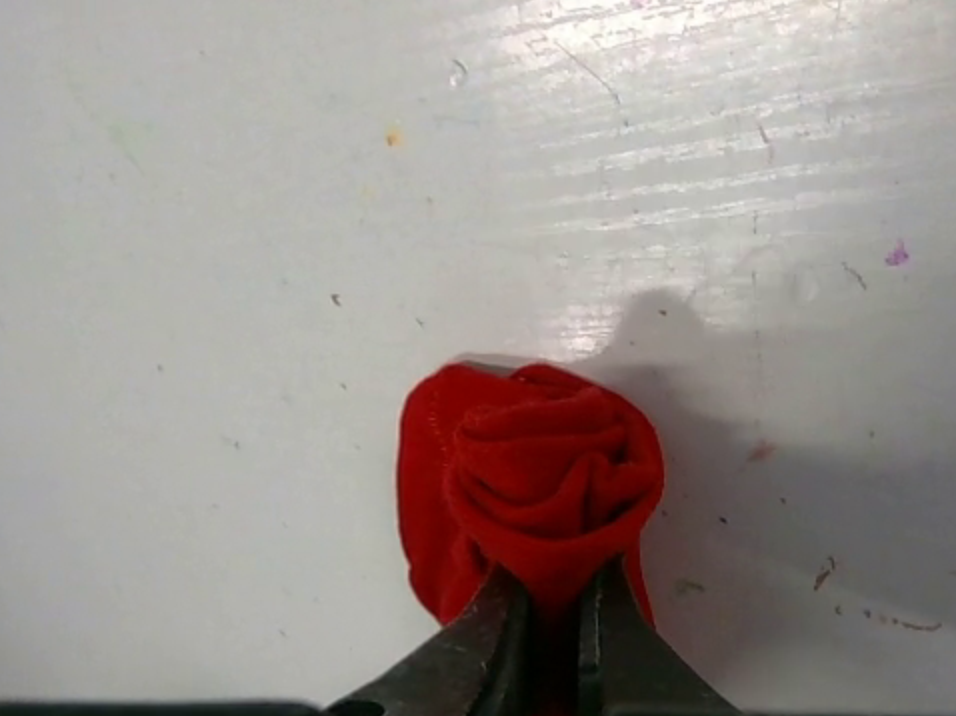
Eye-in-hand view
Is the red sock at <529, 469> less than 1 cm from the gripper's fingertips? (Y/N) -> N
